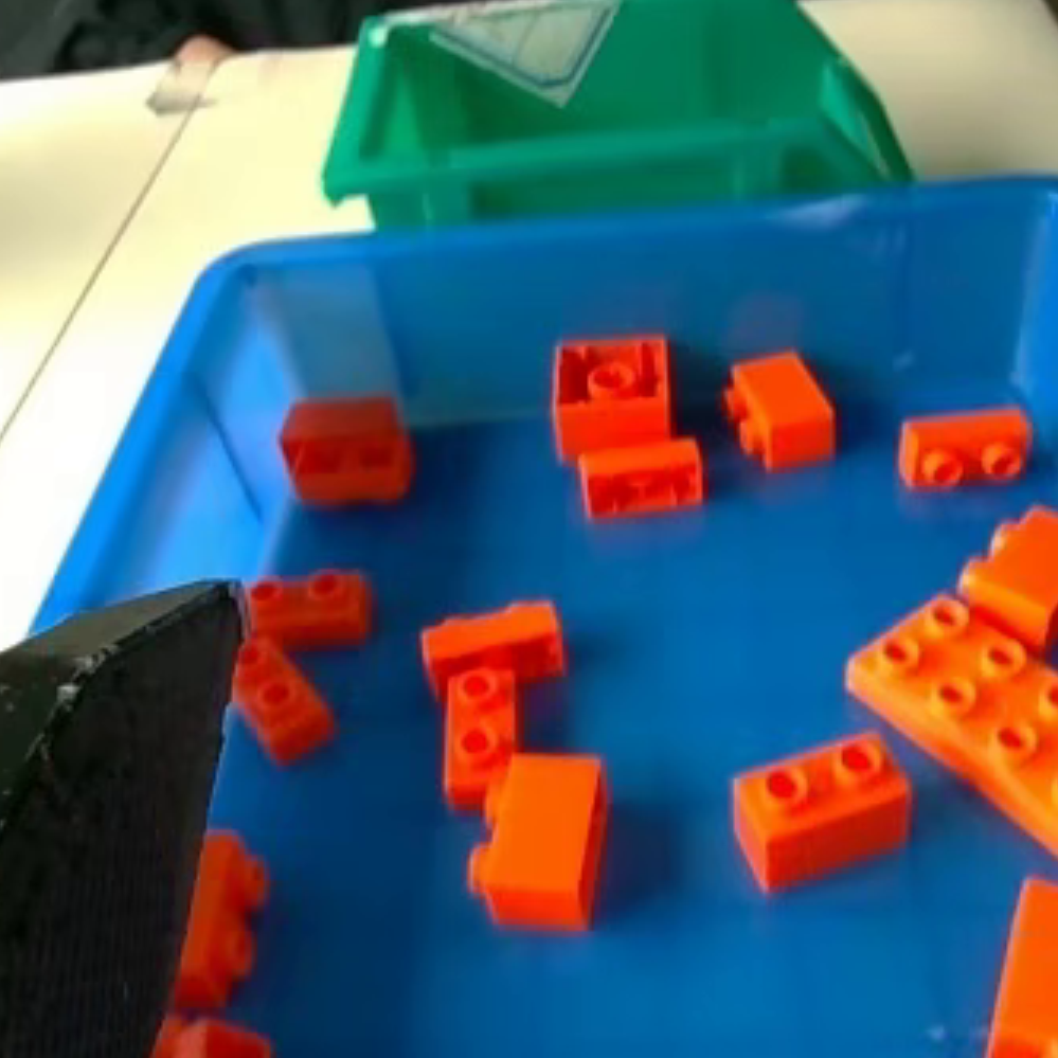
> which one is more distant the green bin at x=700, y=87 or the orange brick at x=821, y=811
The green bin is further away.
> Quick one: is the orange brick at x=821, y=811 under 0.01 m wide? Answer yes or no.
no
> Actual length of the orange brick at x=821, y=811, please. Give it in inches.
It comes to about 1.3 in.
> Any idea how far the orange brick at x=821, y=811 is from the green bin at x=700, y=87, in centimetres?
approx 28.9 cm
